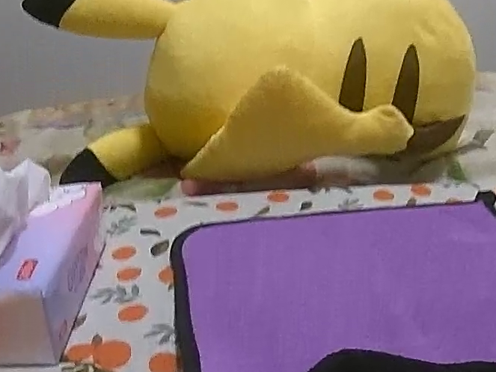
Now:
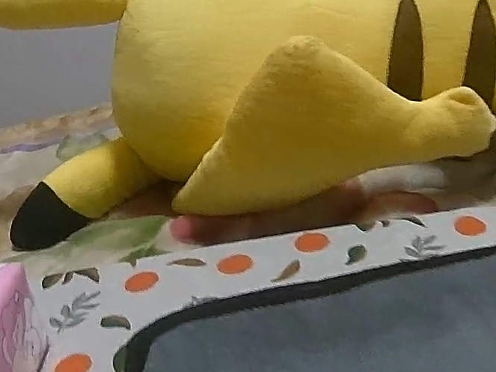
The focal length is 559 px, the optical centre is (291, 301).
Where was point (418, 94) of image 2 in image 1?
[359, 108]
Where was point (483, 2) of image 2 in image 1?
[412, 47]
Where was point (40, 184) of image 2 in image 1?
[85, 149]
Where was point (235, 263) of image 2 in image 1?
[227, 205]
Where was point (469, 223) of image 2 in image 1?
[383, 193]
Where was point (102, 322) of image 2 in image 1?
[140, 232]
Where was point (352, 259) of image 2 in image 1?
[303, 208]
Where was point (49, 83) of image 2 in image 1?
[55, 76]
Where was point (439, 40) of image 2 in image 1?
[378, 72]
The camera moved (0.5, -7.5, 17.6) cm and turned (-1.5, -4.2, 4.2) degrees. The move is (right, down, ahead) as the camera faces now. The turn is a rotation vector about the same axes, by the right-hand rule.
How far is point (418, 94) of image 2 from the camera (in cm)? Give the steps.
Same point in image 1: (359, 108)
Lens distortion: too large to triangulate
Depth ≈ 39.1 cm
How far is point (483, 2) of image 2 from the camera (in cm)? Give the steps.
Same point in image 1: (412, 47)
Lens distortion: too large to triangulate
Depth ≈ 36.2 cm
